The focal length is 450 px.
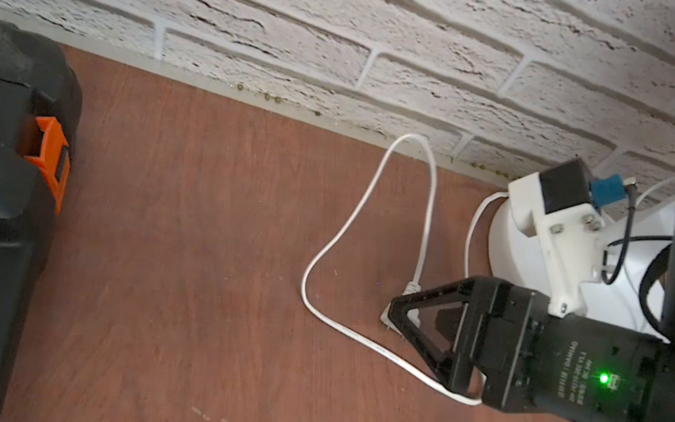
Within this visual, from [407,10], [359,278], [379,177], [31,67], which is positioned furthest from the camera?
[379,177]

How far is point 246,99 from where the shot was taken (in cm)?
45.0

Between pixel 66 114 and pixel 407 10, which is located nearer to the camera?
pixel 66 114

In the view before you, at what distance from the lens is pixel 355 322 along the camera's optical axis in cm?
34.3

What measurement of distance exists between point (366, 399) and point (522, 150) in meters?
0.329

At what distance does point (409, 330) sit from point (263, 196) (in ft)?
0.516

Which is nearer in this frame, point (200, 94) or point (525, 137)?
point (200, 94)

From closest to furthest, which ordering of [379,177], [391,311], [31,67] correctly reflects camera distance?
[31,67] < [391,311] < [379,177]

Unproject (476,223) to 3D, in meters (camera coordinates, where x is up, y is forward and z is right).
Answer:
(-0.014, 0.455, 0.140)

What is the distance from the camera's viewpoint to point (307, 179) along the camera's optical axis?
40.4 cm

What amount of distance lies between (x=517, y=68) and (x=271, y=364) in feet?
1.103

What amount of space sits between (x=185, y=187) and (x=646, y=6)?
0.397 metres

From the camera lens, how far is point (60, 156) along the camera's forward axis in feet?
0.919

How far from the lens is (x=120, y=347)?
0.898 ft

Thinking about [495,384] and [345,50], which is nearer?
[495,384]

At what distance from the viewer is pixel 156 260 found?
1.027 ft

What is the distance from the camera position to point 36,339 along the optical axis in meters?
0.259

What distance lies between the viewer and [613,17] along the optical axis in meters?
0.396

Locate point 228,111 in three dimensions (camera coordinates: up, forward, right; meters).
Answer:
(0.080, 0.414, -0.096)

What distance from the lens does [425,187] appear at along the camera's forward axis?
17.88 inches

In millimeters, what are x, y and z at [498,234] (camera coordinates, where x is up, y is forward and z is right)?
(-23, 440, 157)

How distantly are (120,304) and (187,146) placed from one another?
138 millimetres

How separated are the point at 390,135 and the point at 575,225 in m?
0.229
